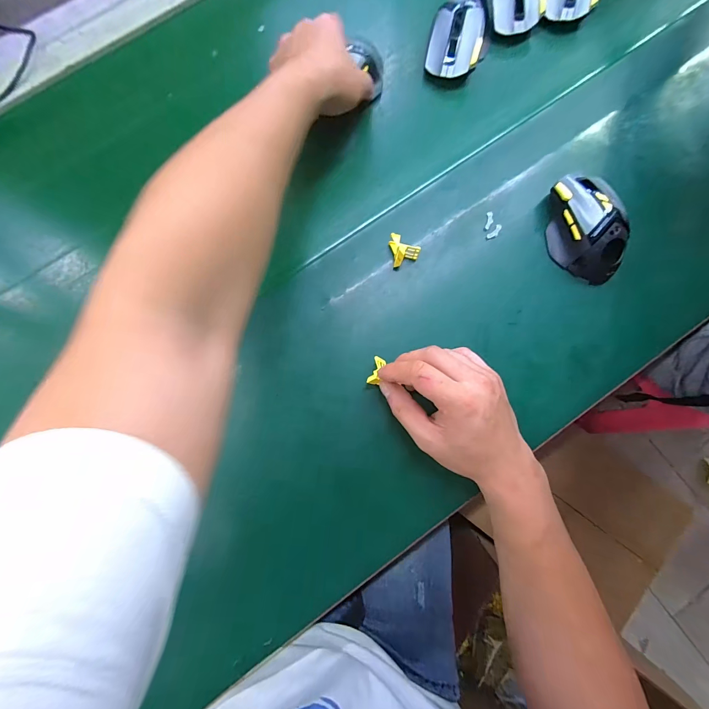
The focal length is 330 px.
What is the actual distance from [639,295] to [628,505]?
0.697 meters

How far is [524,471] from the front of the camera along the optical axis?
28.5cm

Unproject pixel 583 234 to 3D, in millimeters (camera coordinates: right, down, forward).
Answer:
(235, -123, 333)

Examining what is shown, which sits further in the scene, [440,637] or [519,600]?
[440,637]

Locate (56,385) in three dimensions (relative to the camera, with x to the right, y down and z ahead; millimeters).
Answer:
(-138, 14, 150)

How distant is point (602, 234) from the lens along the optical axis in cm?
32.9

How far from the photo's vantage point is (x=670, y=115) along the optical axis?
0.382 metres

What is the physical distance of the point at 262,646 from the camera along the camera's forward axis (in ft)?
1.007

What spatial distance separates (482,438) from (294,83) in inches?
12.66

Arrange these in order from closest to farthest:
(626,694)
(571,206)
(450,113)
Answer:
(626,694), (571,206), (450,113)

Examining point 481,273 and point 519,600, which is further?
point 481,273

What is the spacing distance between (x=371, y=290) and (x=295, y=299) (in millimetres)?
84

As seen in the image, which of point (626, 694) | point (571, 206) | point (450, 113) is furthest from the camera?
point (450, 113)

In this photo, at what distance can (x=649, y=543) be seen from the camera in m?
0.755

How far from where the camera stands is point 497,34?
1.319 ft

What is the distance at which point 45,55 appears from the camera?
40.5cm

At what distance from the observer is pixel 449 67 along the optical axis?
0.383 m

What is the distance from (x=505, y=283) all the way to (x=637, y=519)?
0.804 metres

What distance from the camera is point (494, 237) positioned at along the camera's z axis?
36.7 cm

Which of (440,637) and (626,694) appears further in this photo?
(440,637)

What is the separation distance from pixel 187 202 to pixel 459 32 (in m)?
0.403

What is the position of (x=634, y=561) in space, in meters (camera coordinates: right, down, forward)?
(0.659, 0.485, 0.765)

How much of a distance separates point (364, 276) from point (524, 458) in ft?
0.786
